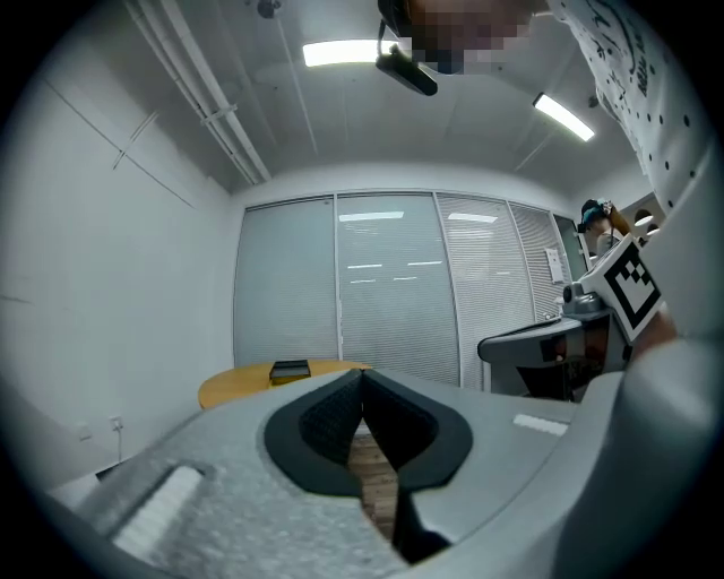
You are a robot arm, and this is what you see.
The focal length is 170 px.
Q: Determine whether the spot at pixel (278, 261) is located at a distance greater than 3.8 m from the camera.
A: no
Q: The spot at pixel (339, 170) is how far from the camera? Roughly is fine. Tell me briefly.
A: The spot at pixel (339, 170) sits about 1.8 m away.
Q: Is there a small dark box in view?
A: yes
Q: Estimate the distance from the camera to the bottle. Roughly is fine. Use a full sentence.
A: I can't answer that: there isn't a bottle in the photo.
